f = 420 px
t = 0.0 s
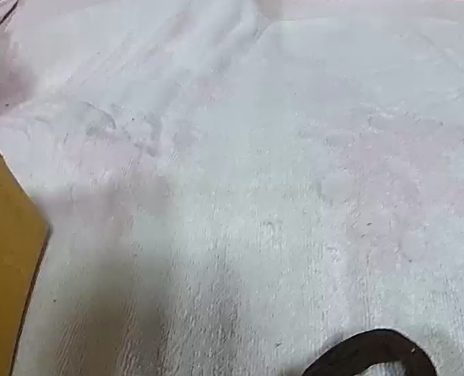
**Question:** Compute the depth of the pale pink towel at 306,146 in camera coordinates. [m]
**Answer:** 0.234 meters

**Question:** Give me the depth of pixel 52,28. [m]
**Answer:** 0.472 meters

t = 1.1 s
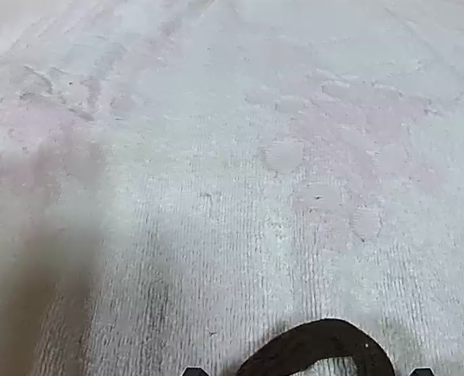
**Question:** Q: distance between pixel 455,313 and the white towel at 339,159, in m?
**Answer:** 0.086 meters

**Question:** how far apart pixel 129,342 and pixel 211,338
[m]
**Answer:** 0.029 meters

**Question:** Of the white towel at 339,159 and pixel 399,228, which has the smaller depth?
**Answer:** Pixel 399,228

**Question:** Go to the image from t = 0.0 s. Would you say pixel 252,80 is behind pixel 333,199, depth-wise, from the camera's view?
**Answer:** Yes

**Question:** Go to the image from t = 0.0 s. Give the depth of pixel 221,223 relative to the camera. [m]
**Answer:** 0.202 meters

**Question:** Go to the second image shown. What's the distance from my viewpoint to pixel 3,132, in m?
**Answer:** 0.226 meters

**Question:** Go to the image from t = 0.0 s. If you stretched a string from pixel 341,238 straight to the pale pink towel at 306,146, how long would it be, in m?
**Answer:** 0.072 meters

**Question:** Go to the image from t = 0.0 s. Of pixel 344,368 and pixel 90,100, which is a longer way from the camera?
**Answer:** Pixel 90,100

